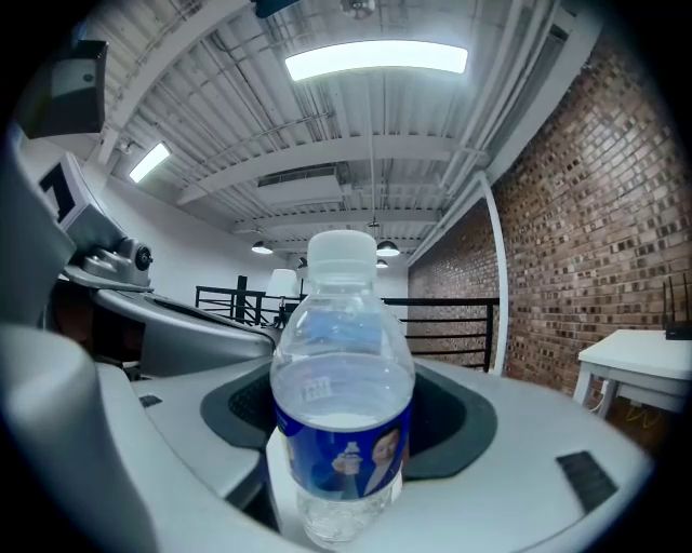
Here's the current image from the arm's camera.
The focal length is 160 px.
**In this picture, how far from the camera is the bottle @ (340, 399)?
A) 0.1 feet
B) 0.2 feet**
B)

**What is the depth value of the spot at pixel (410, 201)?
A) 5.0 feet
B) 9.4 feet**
B)

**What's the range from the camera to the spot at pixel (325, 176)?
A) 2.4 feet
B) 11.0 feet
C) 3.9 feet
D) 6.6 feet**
D)

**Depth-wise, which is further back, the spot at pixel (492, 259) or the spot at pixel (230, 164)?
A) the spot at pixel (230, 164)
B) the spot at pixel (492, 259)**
A)

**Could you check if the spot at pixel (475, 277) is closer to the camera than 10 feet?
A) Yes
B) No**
A)

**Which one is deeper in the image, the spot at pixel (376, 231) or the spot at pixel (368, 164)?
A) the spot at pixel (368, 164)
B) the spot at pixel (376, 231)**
B)

